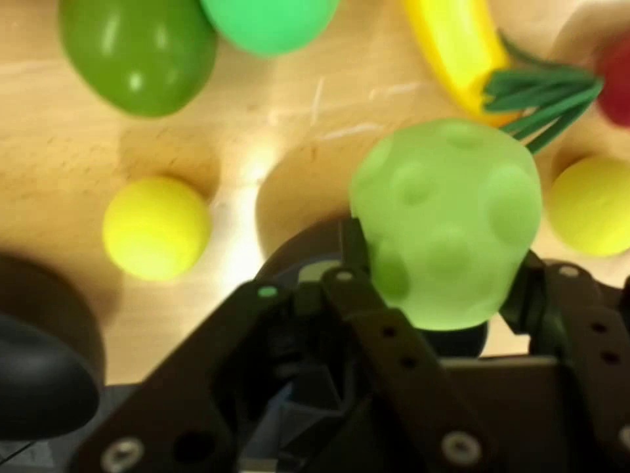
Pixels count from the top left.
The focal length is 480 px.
Please verify whether the lens is less than 20 cm from pixel x=20, y=280. (yes/no)
Answer: no
How far away does pixel x=43, y=89 sit from the point where this was shot (centimeters)? Roughly is fine. Digits only.
Answer: 28
Estimate depth: pixel x=552, y=218. [centimeters] Roughly is fine. Digits only.
Answer: 29
Does pixel x=464, y=262 or pixel x=227, y=333 sit farther from the camera?
Answer: pixel x=464, y=262
Is pixel x=564, y=270 more distant from the camera than 25 cm? (yes/no)
Answer: no
